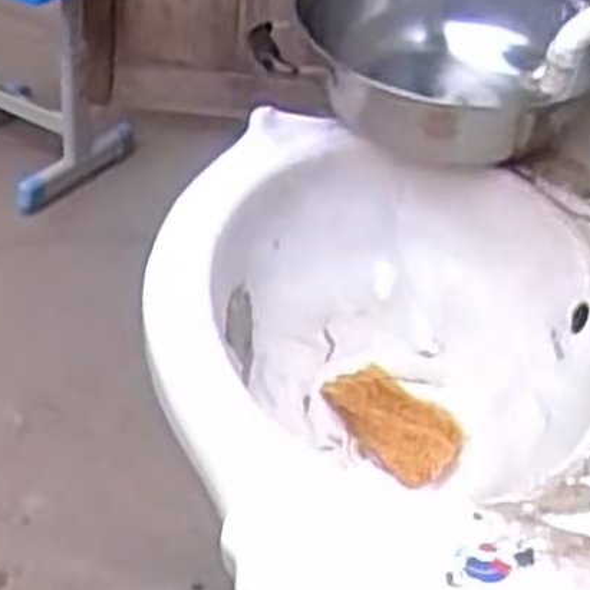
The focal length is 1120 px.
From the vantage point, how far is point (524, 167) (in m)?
0.95

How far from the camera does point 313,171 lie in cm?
96.6

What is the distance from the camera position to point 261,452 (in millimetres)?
683

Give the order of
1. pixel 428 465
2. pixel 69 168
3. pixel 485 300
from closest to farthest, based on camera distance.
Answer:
pixel 428 465 → pixel 485 300 → pixel 69 168

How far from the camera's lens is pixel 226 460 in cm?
67.1

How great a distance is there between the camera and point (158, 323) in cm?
74.7

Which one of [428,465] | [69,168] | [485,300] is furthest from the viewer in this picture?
[69,168]

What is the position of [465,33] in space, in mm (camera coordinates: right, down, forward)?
(159, -242, 1073)

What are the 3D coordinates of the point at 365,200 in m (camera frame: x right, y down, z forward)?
(0.060, -0.080, 0.973)

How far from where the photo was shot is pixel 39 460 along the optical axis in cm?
169.3

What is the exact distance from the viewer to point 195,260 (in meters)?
0.81

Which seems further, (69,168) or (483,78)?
(69,168)

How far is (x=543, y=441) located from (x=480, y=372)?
106 mm

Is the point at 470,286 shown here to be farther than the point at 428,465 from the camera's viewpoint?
Yes

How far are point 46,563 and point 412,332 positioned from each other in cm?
80.1

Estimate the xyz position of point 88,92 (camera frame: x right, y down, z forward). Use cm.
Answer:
(-40.1, -39.0, 222.0)

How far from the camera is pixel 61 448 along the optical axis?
1.72 meters

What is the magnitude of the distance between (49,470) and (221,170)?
3.018 ft

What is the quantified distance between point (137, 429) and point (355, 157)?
0.90 m

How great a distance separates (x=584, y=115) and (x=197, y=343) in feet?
1.56

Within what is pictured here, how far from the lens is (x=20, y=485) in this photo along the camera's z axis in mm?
1644

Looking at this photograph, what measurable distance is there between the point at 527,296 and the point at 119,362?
1056 mm
